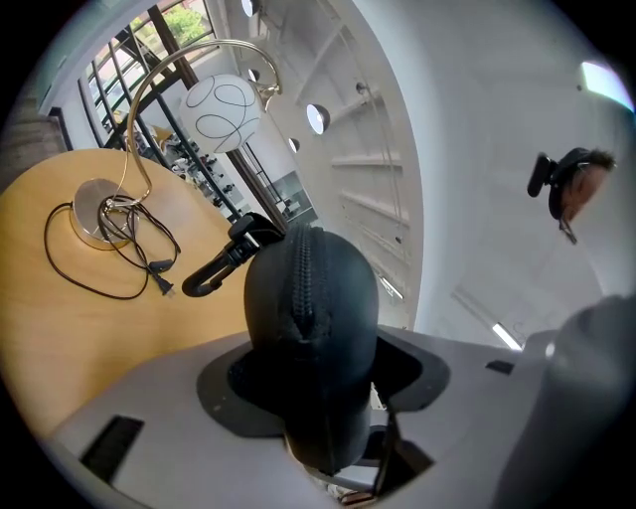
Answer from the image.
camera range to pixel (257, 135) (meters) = 4.30
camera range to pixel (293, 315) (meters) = 0.06
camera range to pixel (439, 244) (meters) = 1.76
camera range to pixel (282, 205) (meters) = 5.96
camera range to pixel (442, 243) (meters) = 1.78
